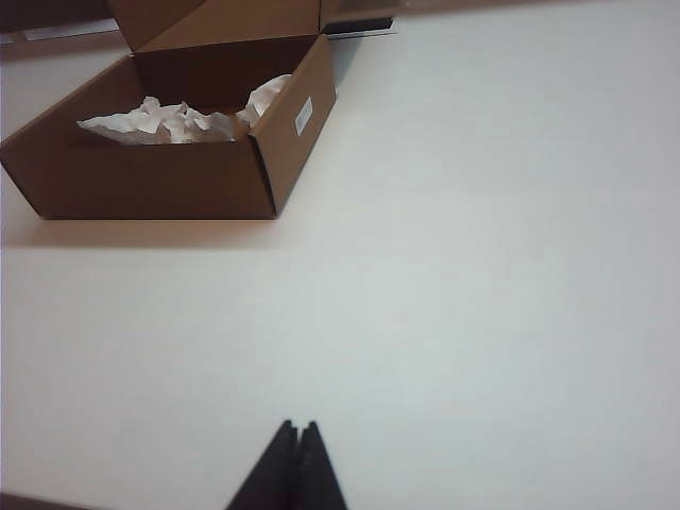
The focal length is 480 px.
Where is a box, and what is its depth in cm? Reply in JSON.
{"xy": [202, 52], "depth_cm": 45.6}
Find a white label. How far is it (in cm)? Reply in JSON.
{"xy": [303, 117], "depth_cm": 37.2}
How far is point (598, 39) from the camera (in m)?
0.462
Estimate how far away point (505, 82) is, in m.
0.429
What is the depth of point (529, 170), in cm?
32.7
